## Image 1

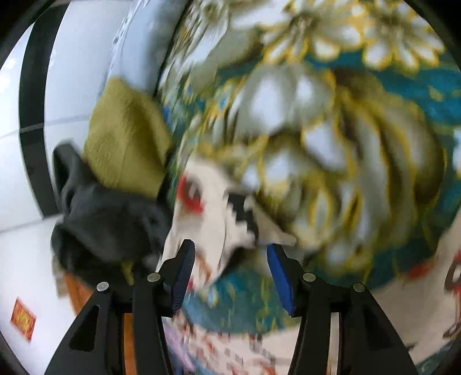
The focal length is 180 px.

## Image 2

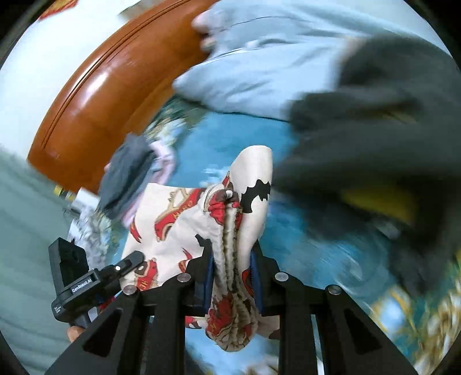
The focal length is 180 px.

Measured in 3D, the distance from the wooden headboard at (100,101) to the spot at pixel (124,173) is 609 mm.
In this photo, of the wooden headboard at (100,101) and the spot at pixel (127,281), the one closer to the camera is the spot at pixel (127,281).
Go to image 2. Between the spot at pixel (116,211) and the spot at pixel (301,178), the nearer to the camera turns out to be the spot at pixel (301,178).
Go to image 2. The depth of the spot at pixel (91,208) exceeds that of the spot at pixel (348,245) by 574 mm.
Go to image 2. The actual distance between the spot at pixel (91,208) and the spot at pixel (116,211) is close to 536 mm.
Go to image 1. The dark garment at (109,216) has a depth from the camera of 215 mm.
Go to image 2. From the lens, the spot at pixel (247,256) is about 105 mm away.
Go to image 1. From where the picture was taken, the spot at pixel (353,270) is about 89 mm away.
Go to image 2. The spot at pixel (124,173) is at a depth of 435 mm.
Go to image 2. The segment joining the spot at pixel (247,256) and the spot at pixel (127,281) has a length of 181 mm.
